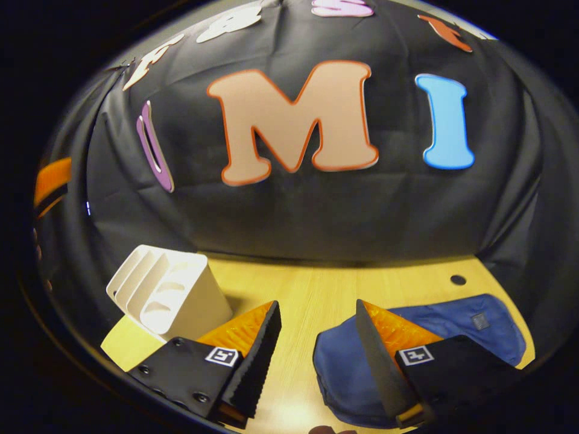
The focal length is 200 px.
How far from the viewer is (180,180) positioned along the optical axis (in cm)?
48.8

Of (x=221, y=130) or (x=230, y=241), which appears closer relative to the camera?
(x=221, y=130)

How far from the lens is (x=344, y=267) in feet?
1.79

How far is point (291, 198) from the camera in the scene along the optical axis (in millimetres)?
452

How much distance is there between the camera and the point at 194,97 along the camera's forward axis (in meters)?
0.35

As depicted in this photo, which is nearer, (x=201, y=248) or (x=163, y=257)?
(x=163, y=257)

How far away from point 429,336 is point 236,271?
1.986 feet

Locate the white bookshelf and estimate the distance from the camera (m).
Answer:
[169, 292], 0.324 m

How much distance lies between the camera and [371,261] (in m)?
0.53

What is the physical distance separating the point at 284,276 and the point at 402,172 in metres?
0.45

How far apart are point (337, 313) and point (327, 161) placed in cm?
38.6

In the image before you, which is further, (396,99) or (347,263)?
(347,263)

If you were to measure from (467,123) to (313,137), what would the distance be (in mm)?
409

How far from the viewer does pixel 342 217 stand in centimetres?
46.0

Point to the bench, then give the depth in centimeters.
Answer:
(322,289), 47.0 centimeters

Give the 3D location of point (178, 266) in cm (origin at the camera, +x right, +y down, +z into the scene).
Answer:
(-26.6, 12.6, 38.9)

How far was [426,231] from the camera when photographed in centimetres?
42.5

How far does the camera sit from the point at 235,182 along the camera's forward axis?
0.44 metres

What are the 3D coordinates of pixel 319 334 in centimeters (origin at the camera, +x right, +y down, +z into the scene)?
(4.7, 25.9, 30.9)
